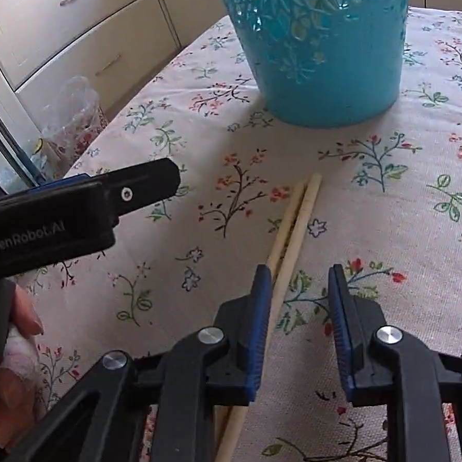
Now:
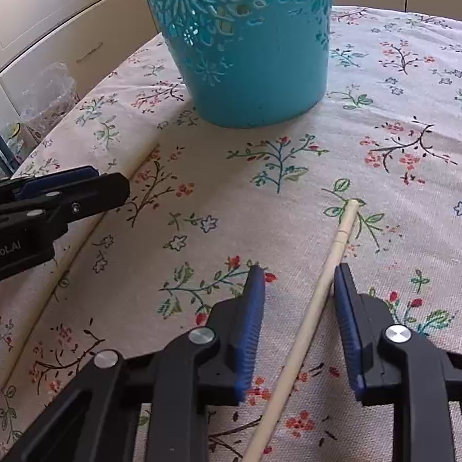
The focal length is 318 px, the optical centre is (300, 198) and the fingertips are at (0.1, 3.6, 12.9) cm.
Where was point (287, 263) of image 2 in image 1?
[412, 261]
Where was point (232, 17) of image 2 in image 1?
[329, 11]
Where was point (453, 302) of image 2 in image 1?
out of view
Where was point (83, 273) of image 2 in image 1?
[170, 292]
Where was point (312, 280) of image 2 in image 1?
[439, 276]
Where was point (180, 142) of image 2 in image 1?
[259, 144]
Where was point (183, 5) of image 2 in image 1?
out of view
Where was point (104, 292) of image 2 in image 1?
[202, 311]
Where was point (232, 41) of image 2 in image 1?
[327, 36]
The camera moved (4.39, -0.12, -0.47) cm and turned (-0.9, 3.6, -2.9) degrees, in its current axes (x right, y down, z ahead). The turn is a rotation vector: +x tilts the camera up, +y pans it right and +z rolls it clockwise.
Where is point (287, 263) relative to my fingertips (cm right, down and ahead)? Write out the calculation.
In image 1: (412, 261)
Lens distortion: small
Without the rotation = (412, 261) rotated by (0.9, -3.6, 2.9) degrees = (387, 260)
Parallax in x = 387 - 287 = 100 px
Pixels from centre = 387 - 300 = 87 px
Depth = (focal length * move right - pixels from centre * move ahead) / parallax = (318 * 4.39 - 87 * (-0.47)) / 100 = (1396.02 - (-40.89)) / 100 = 1436.91 / 100 = 14.4 cm
Right of the camera = (x - centre x) * depth / focal length = (287 - 300) * 14.4 / 318 = -0.6 cm
Down from the camera = (y - centre y) * depth / focal length = (263 - 198) * 14.4 / 318 = 2.9 cm
From the fingertips = (right, down, depth) - fingertips = (-0.6, 2.9, 14.4) - (0.1, 3.6, 12.9) = (-0.7, -0.7, 1.5) cm
Would the fingertips close on that exact spot? no
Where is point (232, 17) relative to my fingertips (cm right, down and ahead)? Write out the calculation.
In image 1: (329, 11)
Lens distortion: too large to triangulate
Depth by eye: about 13.7 cm
Right of the camera: about -3.4 cm
Down from the camera: about -8.9 cm
From the fingertips = (right, down, depth) - fingertips = (-3.4, -8.9, 13.7) - (0.1, 3.6, 12.9) = (-3.5, -12.5, 0.8) cm
Would the fingertips close on that exact spot? no
